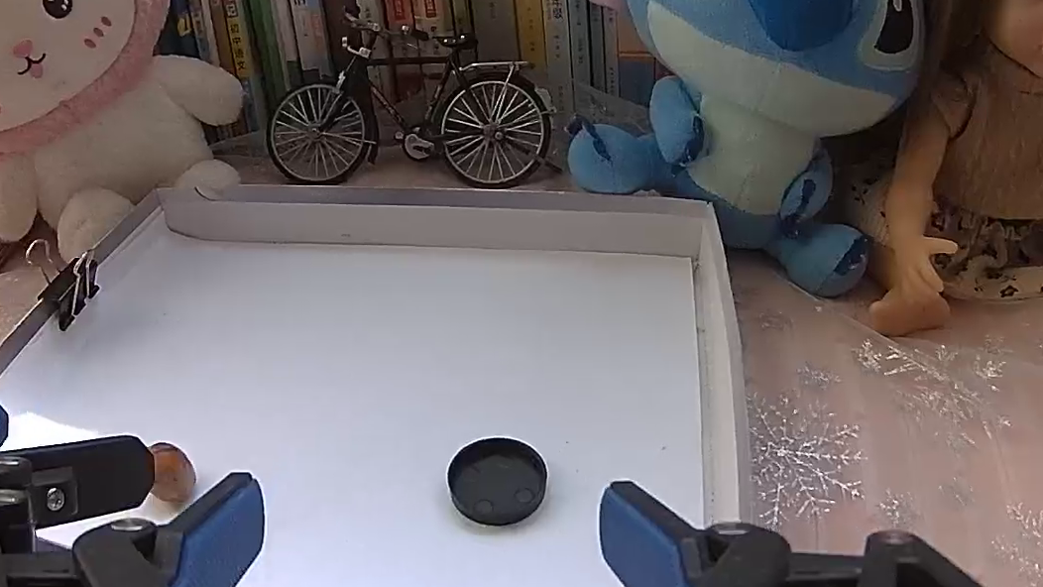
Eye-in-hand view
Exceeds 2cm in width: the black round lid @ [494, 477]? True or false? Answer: True.
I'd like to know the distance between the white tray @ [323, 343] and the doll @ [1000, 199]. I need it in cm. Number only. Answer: 34.2
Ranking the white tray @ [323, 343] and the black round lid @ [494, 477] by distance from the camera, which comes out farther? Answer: white tray
